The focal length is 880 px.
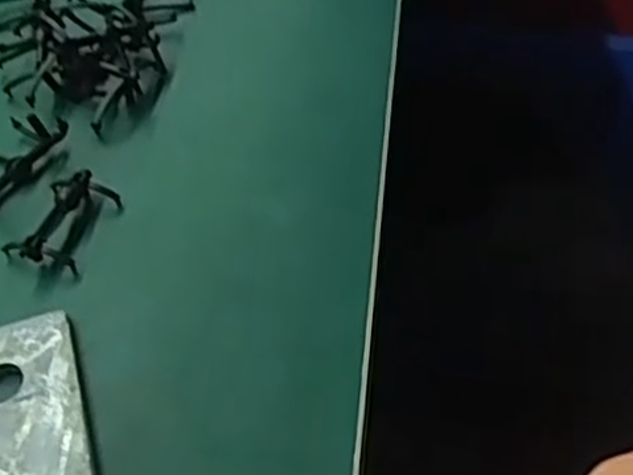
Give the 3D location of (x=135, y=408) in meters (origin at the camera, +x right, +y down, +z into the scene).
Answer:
(-0.067, 0.063, 0.326)

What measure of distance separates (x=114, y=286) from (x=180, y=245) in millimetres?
33

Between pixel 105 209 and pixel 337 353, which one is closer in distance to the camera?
pixel 337 353

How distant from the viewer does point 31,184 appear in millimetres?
417

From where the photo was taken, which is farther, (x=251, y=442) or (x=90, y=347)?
(x=90, y=347)

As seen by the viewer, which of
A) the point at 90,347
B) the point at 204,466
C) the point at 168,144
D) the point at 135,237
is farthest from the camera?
the point at 168,144

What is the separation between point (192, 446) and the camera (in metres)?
0.315

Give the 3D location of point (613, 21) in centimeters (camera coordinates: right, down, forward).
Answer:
(41.4, -30.0, 121.7)

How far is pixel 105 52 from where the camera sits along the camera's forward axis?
44.5 centimetres

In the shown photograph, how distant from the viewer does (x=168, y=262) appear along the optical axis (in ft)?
1.233

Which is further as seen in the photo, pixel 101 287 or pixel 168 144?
pixel 168 144

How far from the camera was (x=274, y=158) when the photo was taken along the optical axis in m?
0.404

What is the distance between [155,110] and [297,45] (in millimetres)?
82

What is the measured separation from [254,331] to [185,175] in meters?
0.104

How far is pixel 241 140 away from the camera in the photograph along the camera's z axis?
41.6 cm

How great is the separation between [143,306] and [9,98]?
0.541 feet

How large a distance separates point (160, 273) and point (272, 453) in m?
0.101

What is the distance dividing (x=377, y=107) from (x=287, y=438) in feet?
0.550

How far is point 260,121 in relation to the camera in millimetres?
423

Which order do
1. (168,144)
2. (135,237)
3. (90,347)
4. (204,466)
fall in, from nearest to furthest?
(204,466) → (90,347) → (135,237) → (168,144)

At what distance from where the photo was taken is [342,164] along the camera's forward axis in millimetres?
390

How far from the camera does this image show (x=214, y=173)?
1.338 ft

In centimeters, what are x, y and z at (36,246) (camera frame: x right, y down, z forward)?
(-11.7, 0.4, 36.9)
